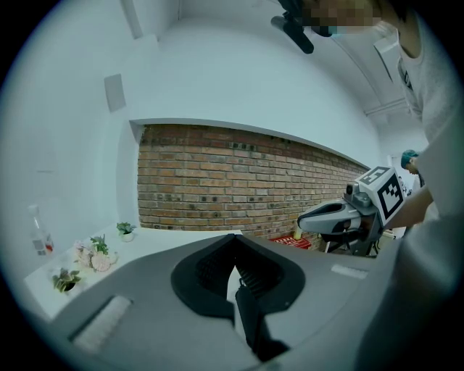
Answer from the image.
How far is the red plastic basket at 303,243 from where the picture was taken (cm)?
78.8
